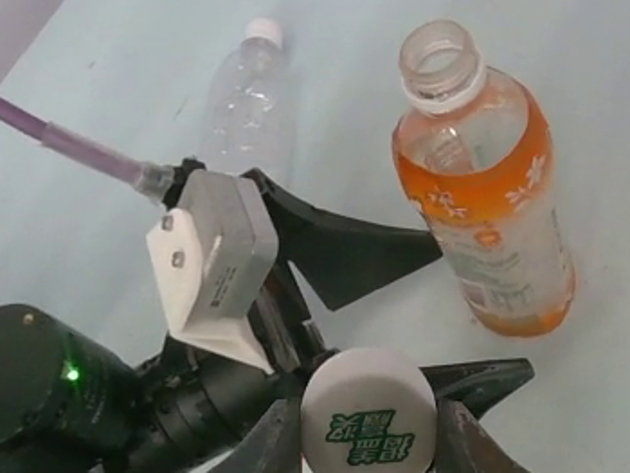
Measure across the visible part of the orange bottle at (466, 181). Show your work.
Actual size: about 6.0 cm
Endpoints: (405, 192), (551, 166)
Apparent size = sqrt((551 - 405)^2 + (192 - 166)^2) = 148 px
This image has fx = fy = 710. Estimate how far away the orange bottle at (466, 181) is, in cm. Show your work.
Distance from the camera = focal length * actual size / apparent size = 710 * 6.0 / 148 = 28.8 cm
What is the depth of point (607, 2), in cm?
50.1
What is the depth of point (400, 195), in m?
0.498
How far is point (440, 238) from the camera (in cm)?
32.0
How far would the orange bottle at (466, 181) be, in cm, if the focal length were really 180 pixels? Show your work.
Distance from the camera = focal length * actual size / apparent size = 180 * 6.0 / 148 = 7.3 cm
